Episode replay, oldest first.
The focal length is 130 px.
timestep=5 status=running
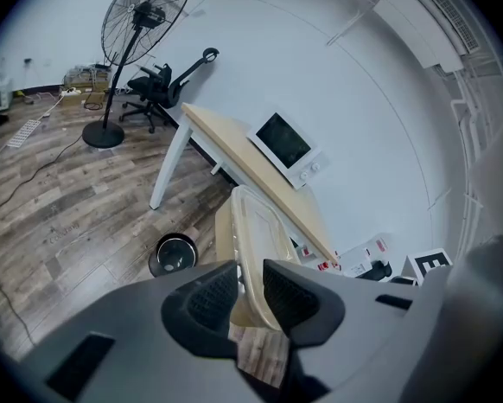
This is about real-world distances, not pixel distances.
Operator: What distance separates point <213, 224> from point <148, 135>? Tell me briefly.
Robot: Approximately 0.997 metres.
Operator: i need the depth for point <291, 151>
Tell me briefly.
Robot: The camera is 0.562 metres from point <291, 151>.
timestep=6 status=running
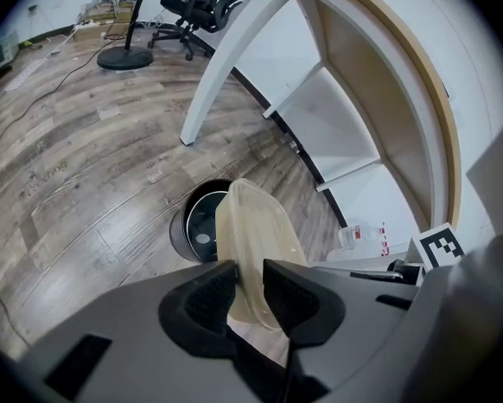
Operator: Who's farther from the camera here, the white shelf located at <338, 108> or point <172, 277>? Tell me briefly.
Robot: The white shelf located at <338, 108>, I'd say.
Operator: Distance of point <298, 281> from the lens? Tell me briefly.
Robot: The depth is 0.065 metres.
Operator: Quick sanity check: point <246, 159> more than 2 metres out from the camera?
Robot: No.
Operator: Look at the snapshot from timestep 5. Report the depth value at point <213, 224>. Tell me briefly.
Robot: 0.855 metres from the camera.
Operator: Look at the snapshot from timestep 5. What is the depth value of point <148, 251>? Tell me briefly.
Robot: Roughly 0.526 metres from the viewpoint.
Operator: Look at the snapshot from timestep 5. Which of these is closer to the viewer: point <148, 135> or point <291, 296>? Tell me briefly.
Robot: Should be point <291, 296>.
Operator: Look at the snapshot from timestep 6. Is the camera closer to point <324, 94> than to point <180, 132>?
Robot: No.
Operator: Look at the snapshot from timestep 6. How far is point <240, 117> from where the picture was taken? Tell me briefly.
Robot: About 0.682 metres from the camera.
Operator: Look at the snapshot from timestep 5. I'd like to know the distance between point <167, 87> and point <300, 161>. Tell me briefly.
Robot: Around 1.285 metres, point to point.
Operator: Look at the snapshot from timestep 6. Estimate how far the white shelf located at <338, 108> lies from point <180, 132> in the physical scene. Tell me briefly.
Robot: That's roughly 0.969 metres.
